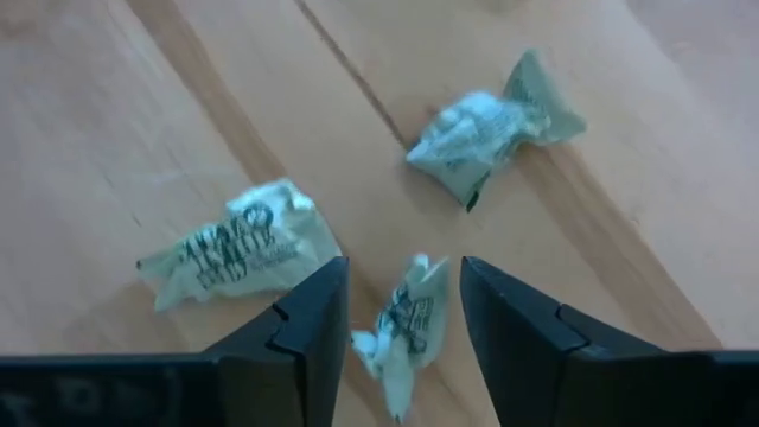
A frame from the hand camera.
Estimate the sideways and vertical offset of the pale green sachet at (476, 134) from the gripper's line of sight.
right 17 millimetres, up 38 millimetres
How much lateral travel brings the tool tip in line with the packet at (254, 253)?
left 45 millimetres
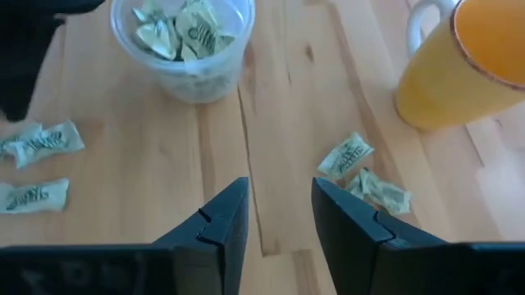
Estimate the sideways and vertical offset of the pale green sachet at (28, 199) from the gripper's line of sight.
left 204 millimetres, down 63 millimetres
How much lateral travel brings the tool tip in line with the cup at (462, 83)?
right 134 millimetres
